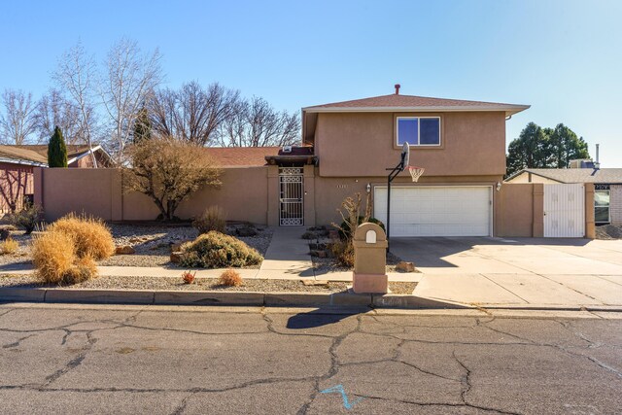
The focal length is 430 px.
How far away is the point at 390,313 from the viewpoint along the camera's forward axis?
270 inches

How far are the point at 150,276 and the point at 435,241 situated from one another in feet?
34.8

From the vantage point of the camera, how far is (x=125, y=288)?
7602 millimetres

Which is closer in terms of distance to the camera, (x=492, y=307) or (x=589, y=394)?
(x=589, y=394)

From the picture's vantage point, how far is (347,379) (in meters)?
4.30

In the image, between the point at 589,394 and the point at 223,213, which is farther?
the point at 223,213

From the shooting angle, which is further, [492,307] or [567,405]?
[492,307]

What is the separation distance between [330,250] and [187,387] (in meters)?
7.45

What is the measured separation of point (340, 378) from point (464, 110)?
14.5 meters

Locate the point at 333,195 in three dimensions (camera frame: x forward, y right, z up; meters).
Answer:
(17.72, 0.95, 0.48)

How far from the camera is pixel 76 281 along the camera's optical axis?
7.83 meters

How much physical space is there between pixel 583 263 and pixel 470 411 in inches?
373

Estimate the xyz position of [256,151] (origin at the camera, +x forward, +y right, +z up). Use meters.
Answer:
(27.83, -3.58, 3.67)

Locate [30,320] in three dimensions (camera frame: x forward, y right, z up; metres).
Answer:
(6.12, -4.02, -1.61)

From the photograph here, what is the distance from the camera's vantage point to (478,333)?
5824 millimetres

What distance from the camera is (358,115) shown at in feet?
55.2

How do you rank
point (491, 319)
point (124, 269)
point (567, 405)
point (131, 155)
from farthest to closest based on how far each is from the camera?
1. point (131, 155)
2. point (124, 269)
3. point (491, 319)
4. point (567, 405)

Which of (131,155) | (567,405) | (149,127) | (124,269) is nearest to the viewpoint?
(567,405)

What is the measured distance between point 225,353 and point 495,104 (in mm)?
15184

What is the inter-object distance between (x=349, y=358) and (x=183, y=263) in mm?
5951

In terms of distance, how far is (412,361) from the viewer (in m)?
4.82

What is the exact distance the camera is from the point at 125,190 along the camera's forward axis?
1733 centimetres

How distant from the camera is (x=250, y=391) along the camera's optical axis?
4.00 m
